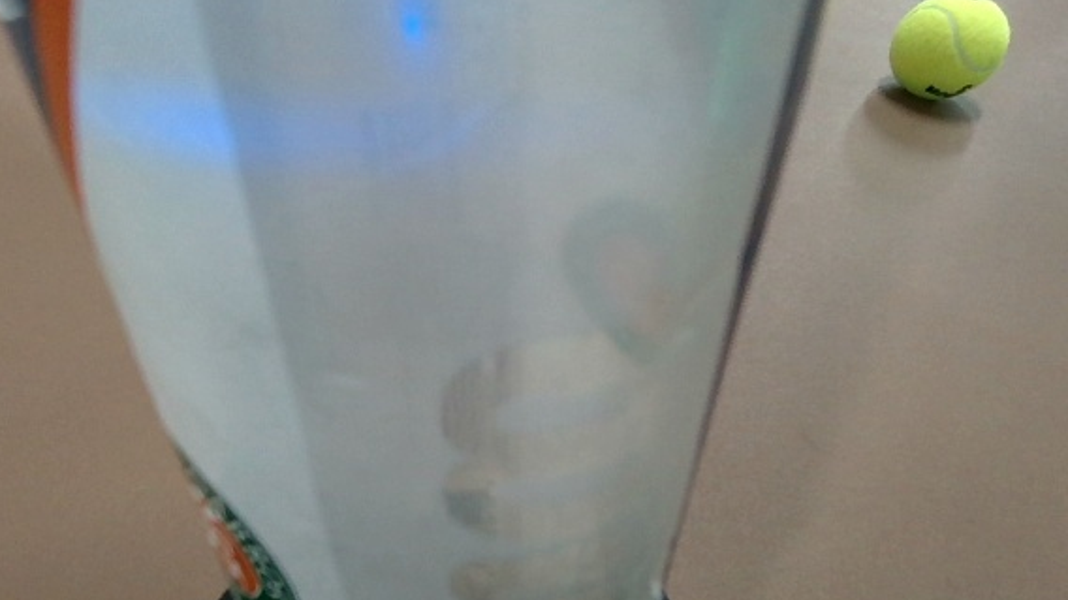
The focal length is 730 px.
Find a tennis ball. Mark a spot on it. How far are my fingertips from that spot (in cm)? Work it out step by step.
Where the fingertips would meet: pixel (456, 595), depth ≈ 16.4 cm
Tennis ball: pixel (950, 44), depth ≈ 45.0 cm
Ahead = object depth − fingertip depth = 45.0 − 16.4 = 28.6 cm
Right of the fingertips ≈ 28.9 cm
Down from the fingertips ≈ -23.4 cm
Distance = √(ahead² + right² + down²) = √(28.6² + 28.9² + (-23.4)²) = 46.9 cm
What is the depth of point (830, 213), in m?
0.376
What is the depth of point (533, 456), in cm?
7.5
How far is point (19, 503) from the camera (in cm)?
21.3
